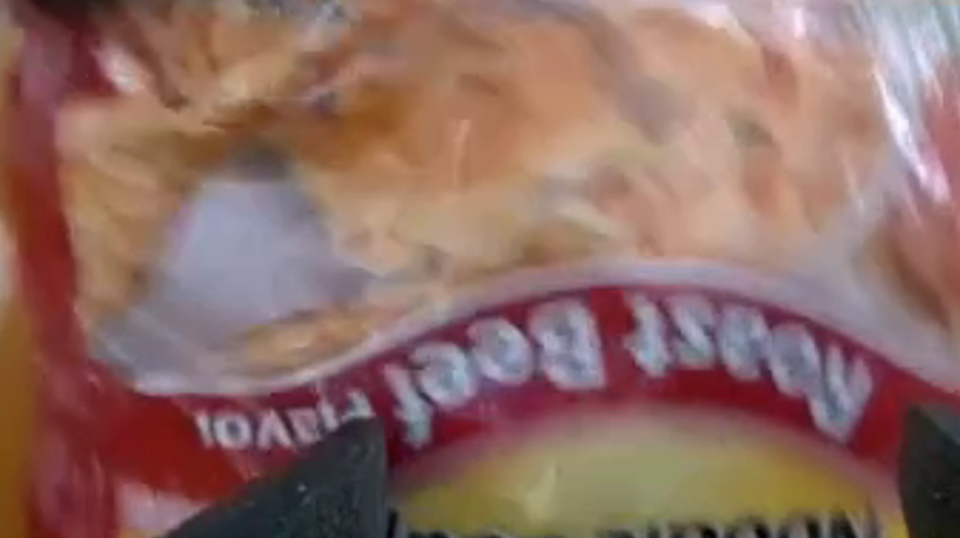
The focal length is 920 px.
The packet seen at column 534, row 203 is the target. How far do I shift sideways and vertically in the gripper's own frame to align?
1.1 centimetres left, 2.9 centimetres up.
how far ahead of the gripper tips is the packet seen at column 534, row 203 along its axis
Around 1.4 centimetres.
